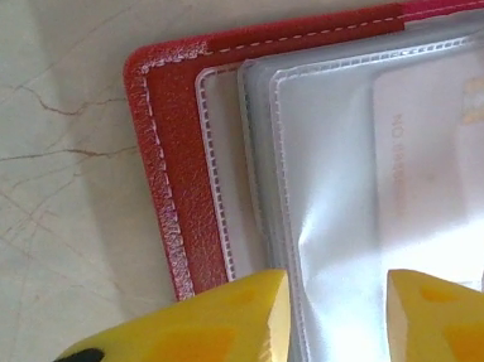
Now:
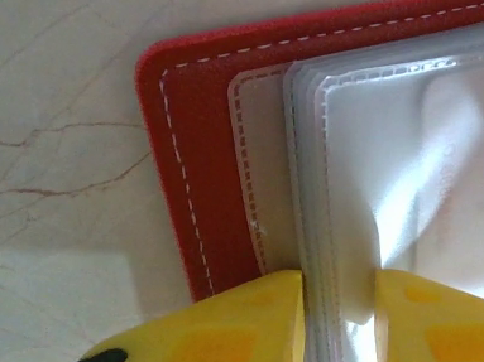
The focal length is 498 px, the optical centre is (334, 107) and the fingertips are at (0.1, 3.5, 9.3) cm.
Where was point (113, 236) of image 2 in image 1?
[136, 192]
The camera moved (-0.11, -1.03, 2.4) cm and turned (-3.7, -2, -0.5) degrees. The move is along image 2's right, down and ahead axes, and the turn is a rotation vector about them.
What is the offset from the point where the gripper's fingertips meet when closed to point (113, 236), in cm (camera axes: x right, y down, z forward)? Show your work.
In image 1: (136, 192)
Lens distortion: small
Without the rotation = (136, 192) rotated by (3.7, 2, 0.5) degrees = (157, 157)
Shift in y = 157 - 236 = -79 px
Pixels from centre = 157 - 107 = 50 px
Depth = (focal length · move down - pixels from centre · move ahead) / shift = (498 · (-1.03) - 50 · 2.4) / (-79) = (-512.94 - 120) / (-79) = -632.94 / (-79) = 8.0 cm
Right of the camera = (x - centre x) · depth / focal length = (113 - 334) · 8.0 / 498 = -3.6 cm
Down from the camera = (y - centre y) · depth / focal length = (236 - 107) · 8.0 / 498 = 2.1 cm
From the fingertips = (right, down, depth) - fingertips = (-3.6, 2.1, 8.0) - (0.1, 3.5, 9.3) = (-3.7, -1.4, -1.3) cm
Between the fingers? no
